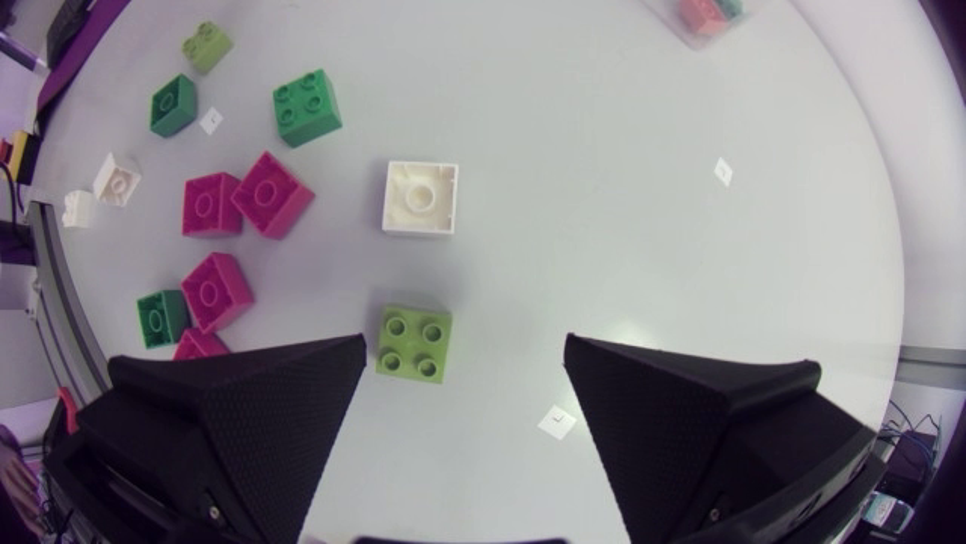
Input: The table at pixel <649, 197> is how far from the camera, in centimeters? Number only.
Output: 17.9
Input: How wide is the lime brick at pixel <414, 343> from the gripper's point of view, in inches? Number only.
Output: 1.2
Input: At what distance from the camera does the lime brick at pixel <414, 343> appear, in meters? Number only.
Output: 0.148
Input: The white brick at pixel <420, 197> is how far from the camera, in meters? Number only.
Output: 0.151
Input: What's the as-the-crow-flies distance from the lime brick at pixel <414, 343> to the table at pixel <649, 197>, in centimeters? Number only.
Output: 15.2
